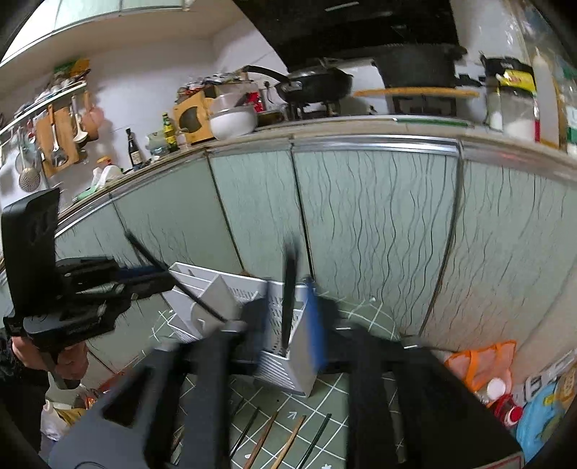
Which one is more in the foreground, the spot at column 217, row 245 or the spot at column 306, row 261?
the spot at column 306, row 261
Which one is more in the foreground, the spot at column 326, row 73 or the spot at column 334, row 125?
the spot at column 334, row 125
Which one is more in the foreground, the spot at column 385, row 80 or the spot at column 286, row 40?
the spot at column 385, row 80
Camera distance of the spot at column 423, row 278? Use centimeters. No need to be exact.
52 cm
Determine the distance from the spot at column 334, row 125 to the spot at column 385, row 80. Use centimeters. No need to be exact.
33 cm
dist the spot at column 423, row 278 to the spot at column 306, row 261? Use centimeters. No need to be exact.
42 cm
